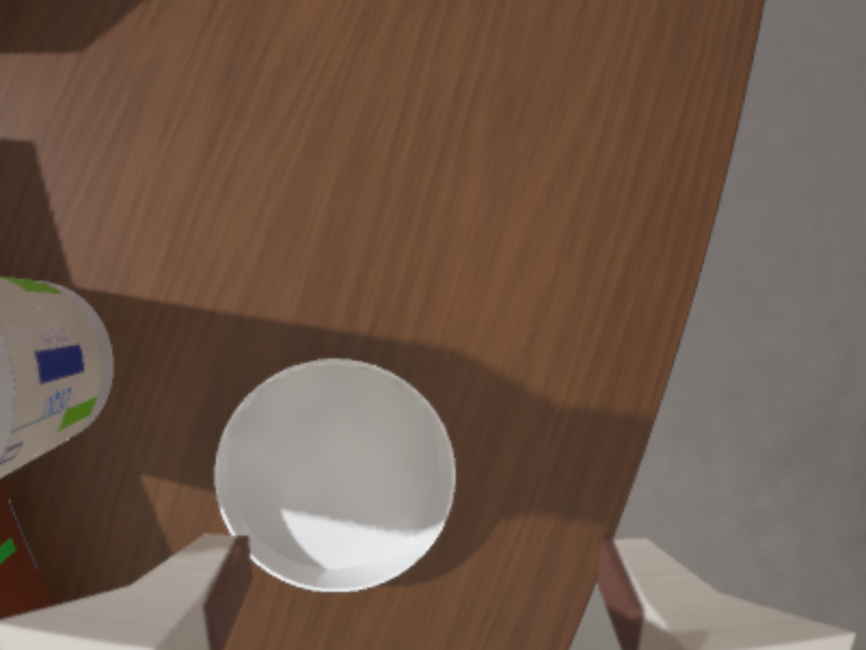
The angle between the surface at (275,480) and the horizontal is 0°.
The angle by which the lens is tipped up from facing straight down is 10°.
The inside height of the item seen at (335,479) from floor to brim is 0.014 meters.
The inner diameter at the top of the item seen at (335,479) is 0.068 meters.
